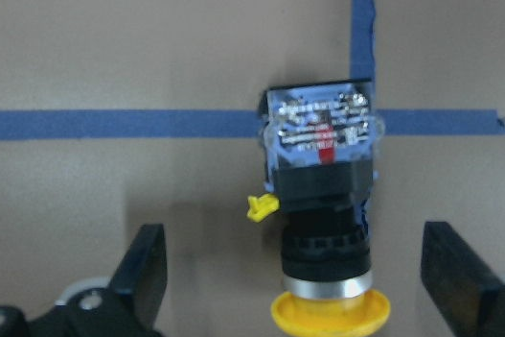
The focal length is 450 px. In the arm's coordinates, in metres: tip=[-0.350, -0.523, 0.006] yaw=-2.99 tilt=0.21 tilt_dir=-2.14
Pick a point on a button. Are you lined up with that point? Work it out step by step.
Button: at (325, 207)
Spot straight below the gripper: (292, 238)
Gap right in the picture ≈ 0.006 m
Gap up in the picture ≈ 0.015 m
Picture right, in the arm's axes = (cos(yaw), sin(yaw)) = (cos(-2.99), sin(-2.99)) = (-0.989, -0.151)
Picture up, in the arm's axes = (-sin(yaw), cos(yaw)) = (0.151, -0.989)
Move = gap right · picture right + gap up · picture up = 0.006 · (-0.989, -0.151) + 0.015 · (0.151, -0.989) = (-0.004, -0.016) m
Goal = tip + move = (-0.350, -0.523) + (-0.004, -0.016) = (-0.354, -0.539) m
Length of the move = √((-0.004)² + (-0.016)²) = 0.016 m
Lined up (within 0.02 m)? 0.016 < 0.02, so yes
